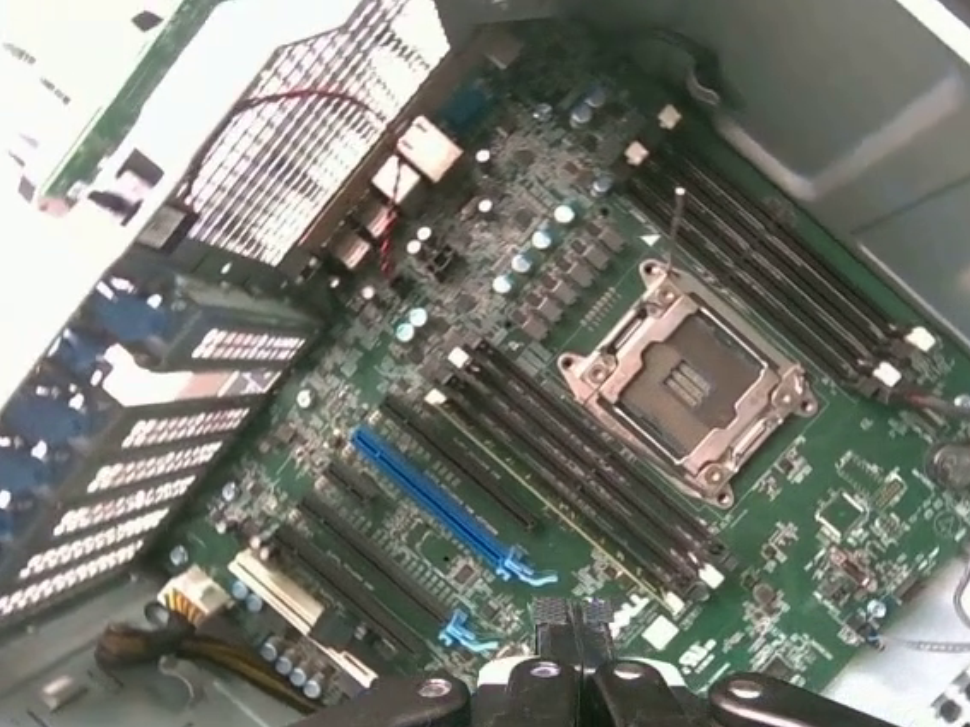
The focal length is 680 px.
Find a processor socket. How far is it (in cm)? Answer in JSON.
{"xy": [683, 378], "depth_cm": 30.8}
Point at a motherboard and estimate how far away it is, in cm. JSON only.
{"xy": [599, 377], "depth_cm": 30.6}
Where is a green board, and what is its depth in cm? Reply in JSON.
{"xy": [835, 496], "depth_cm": 31.0}
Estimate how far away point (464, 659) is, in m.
0.324
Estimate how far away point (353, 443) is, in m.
0.311
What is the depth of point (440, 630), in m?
0.324
